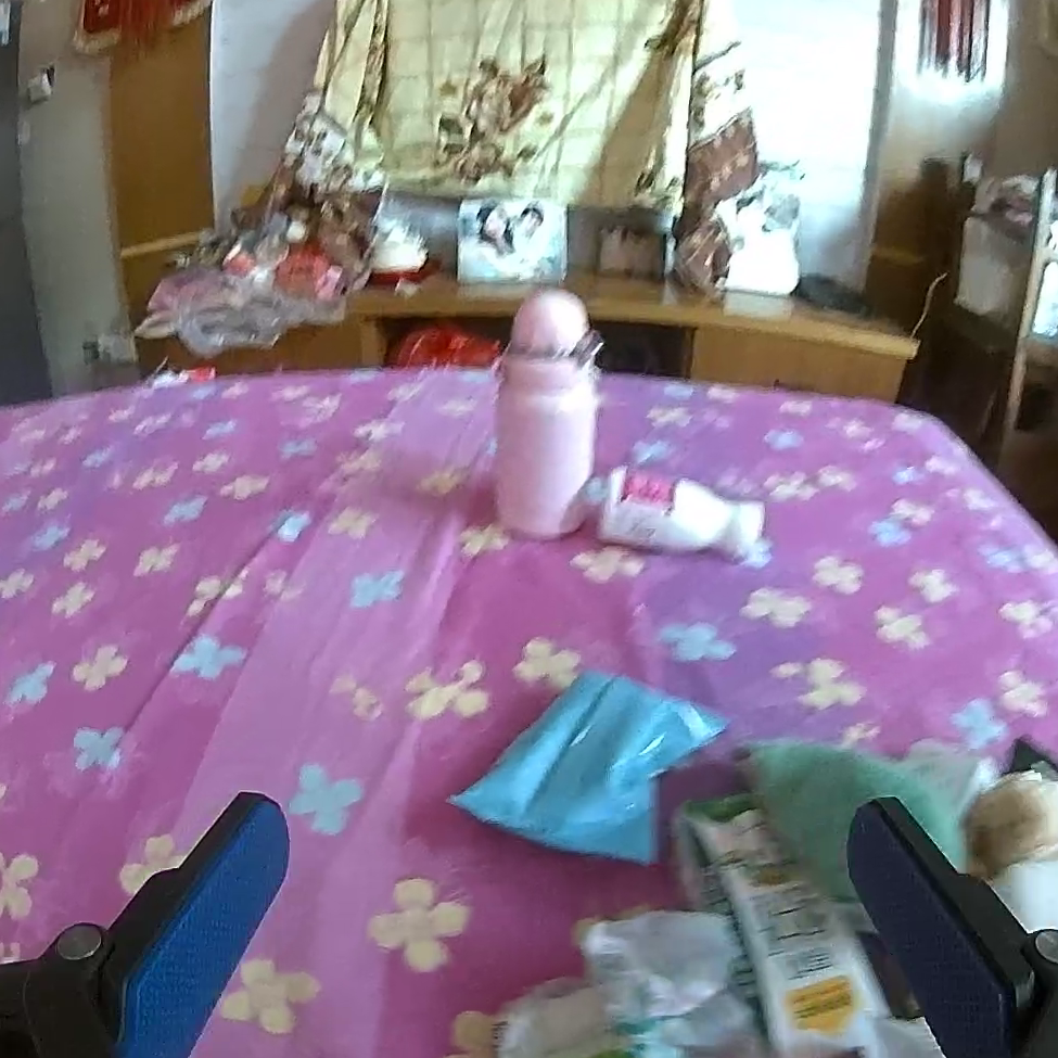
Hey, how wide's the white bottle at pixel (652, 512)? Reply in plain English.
The white bottle at pixel (652, 512) is approximately 5 cm in width.
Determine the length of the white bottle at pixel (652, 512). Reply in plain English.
Measured end to end, the white bottle at pixel (652, 512) is approximately 11 cm.
